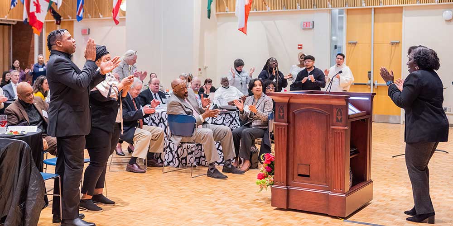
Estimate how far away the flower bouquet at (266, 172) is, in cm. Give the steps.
Edge pixels: (266, 153), (264, 190)
Physical span ≈ 35.4 cm
Span in pixels = sqrt((266 - 264)^2 + (190 - 153)^2) = 37 px
Focal length ≈ 510 px
Depth = focal length * physical span / span in pixels = 510 * 35.4 / 37 = 487.9 cm
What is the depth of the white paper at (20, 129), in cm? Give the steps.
Edge pixels: (7, 129), (37, 129)
Physical span ≈ 26.1 cm
Span in pixels = 37 - 7 = 30 px
Depth = focal length * physical span / span in pixels = 510 * 26.1 / 30 = 443.7 cm
